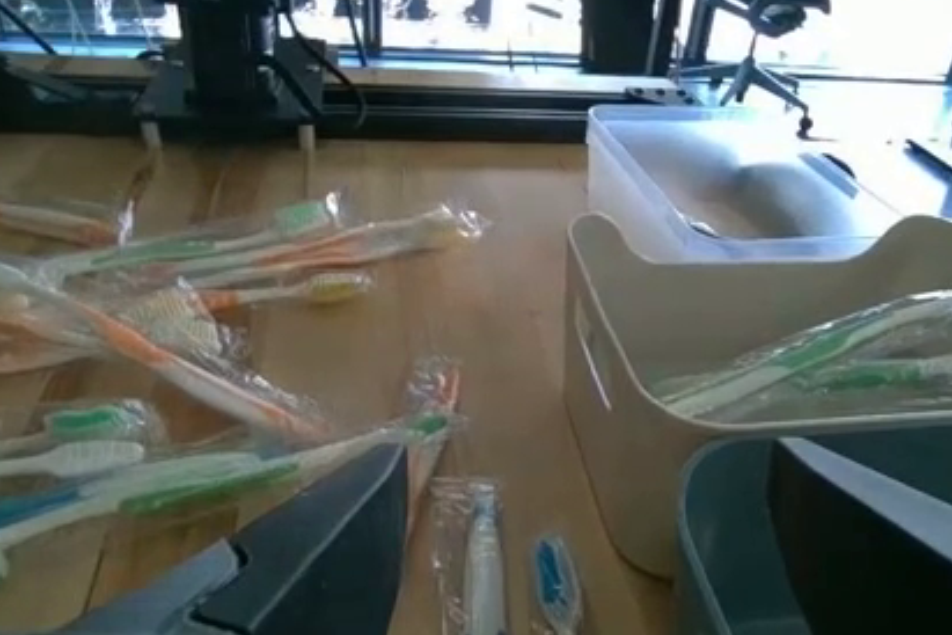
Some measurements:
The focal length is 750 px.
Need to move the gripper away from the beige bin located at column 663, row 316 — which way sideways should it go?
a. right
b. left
b
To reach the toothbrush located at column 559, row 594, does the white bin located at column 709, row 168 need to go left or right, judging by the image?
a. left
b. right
a
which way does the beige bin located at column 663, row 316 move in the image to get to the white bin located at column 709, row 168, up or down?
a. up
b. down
a
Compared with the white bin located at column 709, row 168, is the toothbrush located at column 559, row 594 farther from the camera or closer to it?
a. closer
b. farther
a
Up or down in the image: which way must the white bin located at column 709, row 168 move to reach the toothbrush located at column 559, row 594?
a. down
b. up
a
